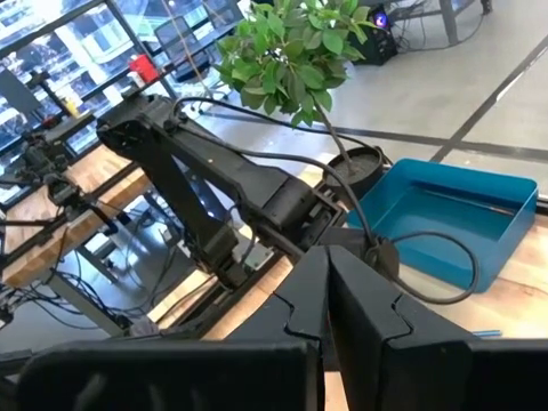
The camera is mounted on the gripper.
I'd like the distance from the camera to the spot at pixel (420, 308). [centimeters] 7 centimeters
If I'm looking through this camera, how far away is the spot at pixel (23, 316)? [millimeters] 1581 millimeters
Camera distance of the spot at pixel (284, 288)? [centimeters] 8 centimeters
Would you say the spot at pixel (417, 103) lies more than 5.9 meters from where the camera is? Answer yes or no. No
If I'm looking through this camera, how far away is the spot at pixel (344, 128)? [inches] 118 inches
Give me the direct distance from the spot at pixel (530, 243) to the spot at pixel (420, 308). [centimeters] 57 centimeters
